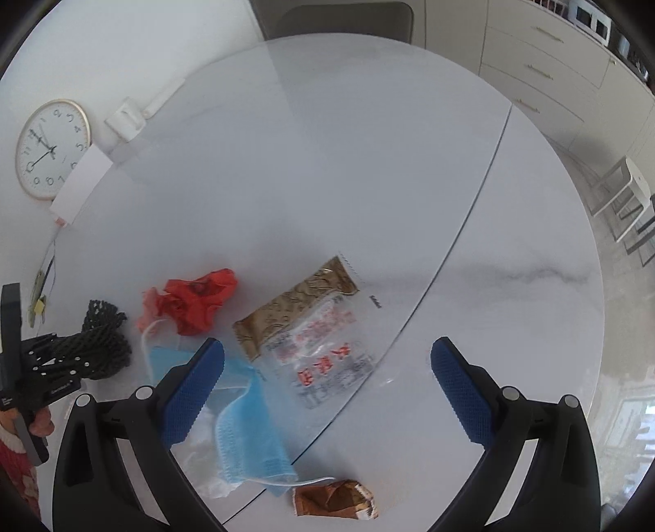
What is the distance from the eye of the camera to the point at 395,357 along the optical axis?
17.2 centimetres

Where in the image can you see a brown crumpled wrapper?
(336,499)

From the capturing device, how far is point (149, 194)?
0.300 m

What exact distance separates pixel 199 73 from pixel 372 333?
781mm

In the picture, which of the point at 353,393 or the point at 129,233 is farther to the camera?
the point at 129,233

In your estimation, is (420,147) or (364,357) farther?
(420,147)

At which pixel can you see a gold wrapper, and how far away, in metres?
(294,303), 0.163 metres

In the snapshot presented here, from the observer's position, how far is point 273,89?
33.7 cm

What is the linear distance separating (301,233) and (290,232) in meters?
0.010

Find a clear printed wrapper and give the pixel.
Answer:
(322, 351)

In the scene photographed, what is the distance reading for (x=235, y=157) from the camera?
28.1 centimetres

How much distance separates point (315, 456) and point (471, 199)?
0.850ft

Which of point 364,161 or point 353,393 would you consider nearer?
point 353,393

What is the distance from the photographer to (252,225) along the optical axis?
236 mm

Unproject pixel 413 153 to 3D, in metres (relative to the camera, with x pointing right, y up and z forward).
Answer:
(0.091, 0.122, 0.234)

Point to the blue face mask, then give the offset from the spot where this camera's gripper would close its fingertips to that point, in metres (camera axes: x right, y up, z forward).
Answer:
(245, 418), offset (-0.054, -0.061, 0.011)

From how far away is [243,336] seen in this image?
0.570ft

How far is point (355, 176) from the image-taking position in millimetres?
234

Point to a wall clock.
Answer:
(49, 152)

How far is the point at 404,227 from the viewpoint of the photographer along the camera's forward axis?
0.676 ft

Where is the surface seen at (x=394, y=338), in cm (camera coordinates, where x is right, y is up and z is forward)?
(5.0, -5.0, 17.7)

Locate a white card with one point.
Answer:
(82,183)

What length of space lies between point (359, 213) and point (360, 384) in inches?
5.60
